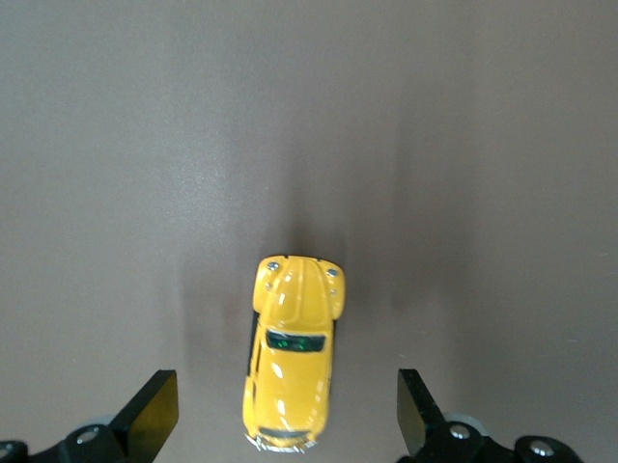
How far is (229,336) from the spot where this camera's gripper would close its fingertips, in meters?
0.061

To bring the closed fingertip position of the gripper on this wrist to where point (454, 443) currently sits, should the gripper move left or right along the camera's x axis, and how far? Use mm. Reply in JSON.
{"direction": "right", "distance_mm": 48}

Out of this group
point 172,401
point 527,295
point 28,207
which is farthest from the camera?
point 527,295

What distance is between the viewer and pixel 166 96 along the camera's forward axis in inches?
7.69

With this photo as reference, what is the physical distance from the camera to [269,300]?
18.4 cm

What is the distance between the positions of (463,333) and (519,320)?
35mm

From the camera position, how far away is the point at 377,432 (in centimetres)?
22.4

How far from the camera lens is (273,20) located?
195 millimetres

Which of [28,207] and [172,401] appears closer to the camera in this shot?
[172,401]

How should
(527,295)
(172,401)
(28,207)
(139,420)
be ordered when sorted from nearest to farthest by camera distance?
(139,420)
(172,401)
(28,207)
(527,295)

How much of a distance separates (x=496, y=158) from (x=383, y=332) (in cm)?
11.8

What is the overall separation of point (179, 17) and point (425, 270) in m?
0.190

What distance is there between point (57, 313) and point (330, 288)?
0.151 metres

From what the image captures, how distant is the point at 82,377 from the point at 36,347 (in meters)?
0.030

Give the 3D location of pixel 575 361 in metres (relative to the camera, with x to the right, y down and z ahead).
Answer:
(0.162, 0.077, 0.228)

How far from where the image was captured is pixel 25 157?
0.193 metres

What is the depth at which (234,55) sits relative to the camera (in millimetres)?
195

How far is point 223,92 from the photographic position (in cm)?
19.7

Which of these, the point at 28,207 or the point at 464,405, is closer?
the point at 28,207

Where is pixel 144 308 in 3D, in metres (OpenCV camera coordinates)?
(-0.093, 0.040, 0.207)

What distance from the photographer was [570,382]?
0.229 meters

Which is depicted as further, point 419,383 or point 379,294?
point 379,294

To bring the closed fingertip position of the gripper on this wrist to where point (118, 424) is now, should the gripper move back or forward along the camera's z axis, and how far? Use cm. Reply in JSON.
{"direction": "back", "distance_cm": 5.0}

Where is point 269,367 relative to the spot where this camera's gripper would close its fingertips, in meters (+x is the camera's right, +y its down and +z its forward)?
(-0.010, 0.002, 0.016)

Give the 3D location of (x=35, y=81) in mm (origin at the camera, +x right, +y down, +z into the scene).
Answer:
(-142, -79, 190)

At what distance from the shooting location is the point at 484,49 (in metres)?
0.204

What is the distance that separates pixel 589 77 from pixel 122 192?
26.7cm
